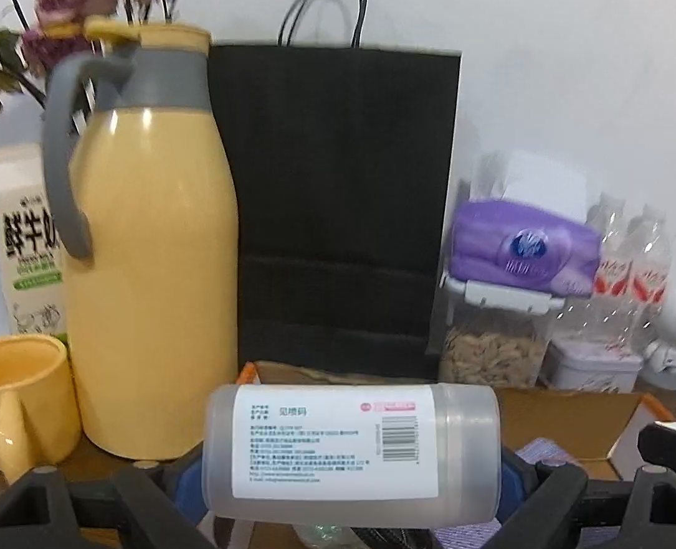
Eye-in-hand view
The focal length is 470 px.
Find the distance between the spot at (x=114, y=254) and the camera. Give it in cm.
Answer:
26.8 centimeters
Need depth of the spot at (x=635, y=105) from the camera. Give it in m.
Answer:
0.467 meters
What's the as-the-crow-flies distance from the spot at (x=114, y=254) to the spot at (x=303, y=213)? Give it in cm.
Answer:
18.7 centimeters
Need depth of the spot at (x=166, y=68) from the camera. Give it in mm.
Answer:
272 millimeters
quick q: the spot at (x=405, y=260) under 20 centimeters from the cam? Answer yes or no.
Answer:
no
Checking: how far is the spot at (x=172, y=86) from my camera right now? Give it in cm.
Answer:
27.7 centimeters
